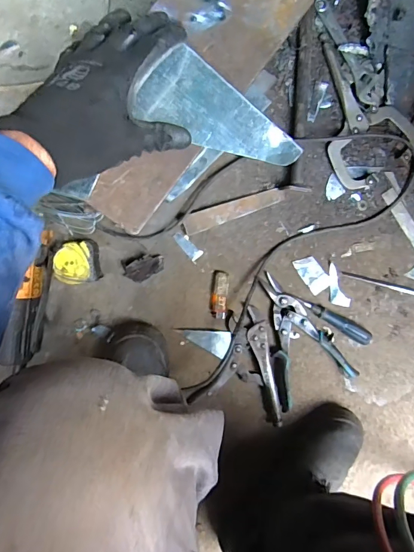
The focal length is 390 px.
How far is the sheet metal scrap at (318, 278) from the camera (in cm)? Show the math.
Opposite edges: (310, 256), (341, 306)
Physical span ≈ 10.4 cm
Apparent span = √((341 - 310)² + (306 - 256)²) = 59 px
Depth = focal length · physical span / apparent span = 390 · 10.4 / 59 = 68.7 cm
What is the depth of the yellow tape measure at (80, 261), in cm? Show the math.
Opposite edges: (52, 261), (99, 262)
Physical span ≈ 7.4 cm
Apparent span = √((99 - 52)² + (262 - 261)²) = 47 px
Depth = focal length · physical span / apparent span = 390 · 7.4 / 47 = 61.4 cm
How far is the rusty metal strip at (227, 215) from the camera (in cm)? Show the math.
Opposite edges: (183, 227), (284, 191)
Physical span ≈ 18.0 cm
Apparent span = √((284 - 183)² + (227 - 191)²) = 107 px
Depth = focal length · physical span / apparent span = 390 · 18.0 / 107 = 65.6 cm
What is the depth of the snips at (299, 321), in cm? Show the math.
Opposite edges: (282, 291), (282, 412)
Physical span ≈ 21.0 cm
Apparent span = 412 - 291 = 121 px
Depth = focal length · physical span / apparent span = 390 · 21.0 / 121 = 67.7 cm
